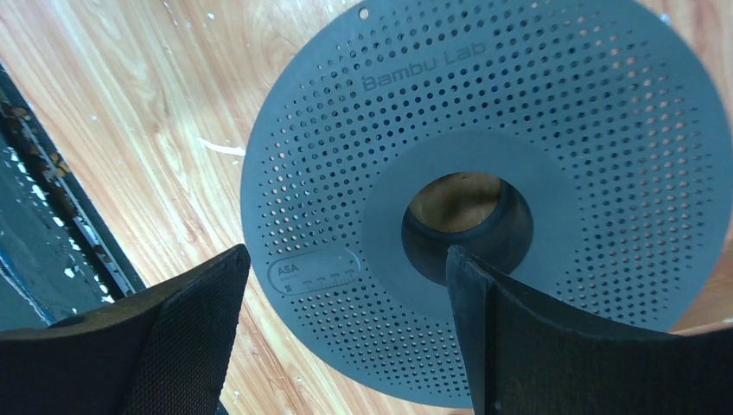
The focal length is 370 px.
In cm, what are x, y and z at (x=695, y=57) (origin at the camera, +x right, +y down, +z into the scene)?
(11.2, -5.0, 12.5)

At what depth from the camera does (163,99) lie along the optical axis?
22.2cm

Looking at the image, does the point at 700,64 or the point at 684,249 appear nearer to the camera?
the point at 700,64

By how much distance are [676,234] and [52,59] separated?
336 mm

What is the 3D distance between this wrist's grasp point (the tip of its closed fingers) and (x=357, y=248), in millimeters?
17

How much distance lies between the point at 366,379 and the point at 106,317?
0.479ft

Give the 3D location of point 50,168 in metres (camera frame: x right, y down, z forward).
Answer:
(-0.221, -0.026, 0.261)

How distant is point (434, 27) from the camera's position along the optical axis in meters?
0.131

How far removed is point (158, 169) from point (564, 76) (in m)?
0.232

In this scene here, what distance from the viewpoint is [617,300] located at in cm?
16.0

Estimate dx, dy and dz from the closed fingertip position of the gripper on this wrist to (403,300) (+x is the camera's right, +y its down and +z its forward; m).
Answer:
(0.025, 0.025, 0.024)

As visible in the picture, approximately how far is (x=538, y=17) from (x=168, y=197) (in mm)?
232

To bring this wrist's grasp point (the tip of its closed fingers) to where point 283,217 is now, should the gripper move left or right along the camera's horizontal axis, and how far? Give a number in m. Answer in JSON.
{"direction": "left", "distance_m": 0.030}

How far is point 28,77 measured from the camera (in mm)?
228

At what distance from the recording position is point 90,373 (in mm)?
62

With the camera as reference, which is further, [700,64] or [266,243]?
[266,243]

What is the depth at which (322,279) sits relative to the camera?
174 millimetres

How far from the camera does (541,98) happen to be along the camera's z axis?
135 millimetres

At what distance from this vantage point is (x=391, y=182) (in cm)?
15.3

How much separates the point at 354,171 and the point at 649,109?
11.1cm

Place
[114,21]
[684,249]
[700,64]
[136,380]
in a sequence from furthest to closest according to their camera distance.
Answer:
[114,21]
[684,249]
[700,64]
[136,380]

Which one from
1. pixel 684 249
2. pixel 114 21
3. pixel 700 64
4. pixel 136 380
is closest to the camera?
pixel 136 380

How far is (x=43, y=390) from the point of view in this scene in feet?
0.182

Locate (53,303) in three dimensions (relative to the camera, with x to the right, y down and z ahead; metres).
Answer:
(-0.244, 0.077, 0.290)

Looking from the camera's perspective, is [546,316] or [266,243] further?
[266,243]

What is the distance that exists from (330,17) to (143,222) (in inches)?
7.26

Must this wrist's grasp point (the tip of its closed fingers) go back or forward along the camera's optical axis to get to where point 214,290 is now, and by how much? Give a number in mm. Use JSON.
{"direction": "back", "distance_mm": 36}
